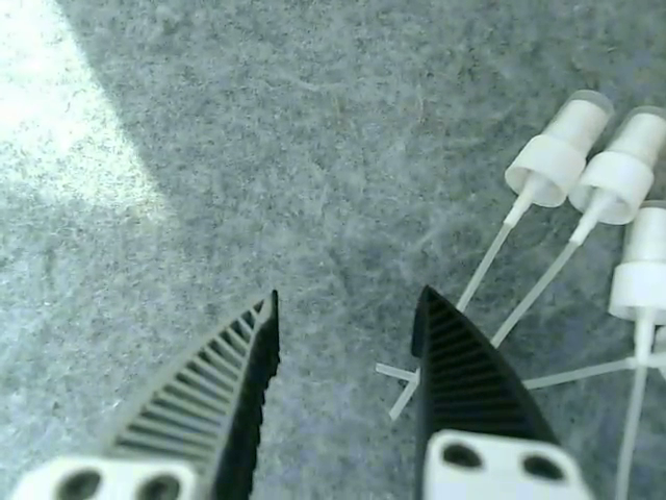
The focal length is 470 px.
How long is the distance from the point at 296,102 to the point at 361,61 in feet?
0.106

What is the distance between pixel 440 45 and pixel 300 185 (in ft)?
0.275

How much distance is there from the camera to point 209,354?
0.335 feet

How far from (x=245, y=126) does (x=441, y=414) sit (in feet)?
0.464

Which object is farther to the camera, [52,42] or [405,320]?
[52,42]

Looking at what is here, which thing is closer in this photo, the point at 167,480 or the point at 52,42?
the point at 167,480

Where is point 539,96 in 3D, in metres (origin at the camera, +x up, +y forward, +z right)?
(0.063, 0.190, 0.083)

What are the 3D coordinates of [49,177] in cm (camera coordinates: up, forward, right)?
(2.9, 18.4, -11.1)

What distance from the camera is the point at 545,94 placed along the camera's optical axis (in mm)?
190

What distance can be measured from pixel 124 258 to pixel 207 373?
9.9 cm

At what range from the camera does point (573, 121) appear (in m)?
0.174

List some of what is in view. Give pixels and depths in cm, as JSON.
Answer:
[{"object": "carpet", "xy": [260, 155], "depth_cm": 18.5}]

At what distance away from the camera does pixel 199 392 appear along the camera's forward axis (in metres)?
0.092

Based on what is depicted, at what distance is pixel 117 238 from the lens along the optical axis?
17.9 centimetres

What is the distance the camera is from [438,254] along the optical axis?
0.177 metres

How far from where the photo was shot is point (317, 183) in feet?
0.599

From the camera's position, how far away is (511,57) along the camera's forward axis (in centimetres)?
19.4

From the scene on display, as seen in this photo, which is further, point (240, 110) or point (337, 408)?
point (240, 110)
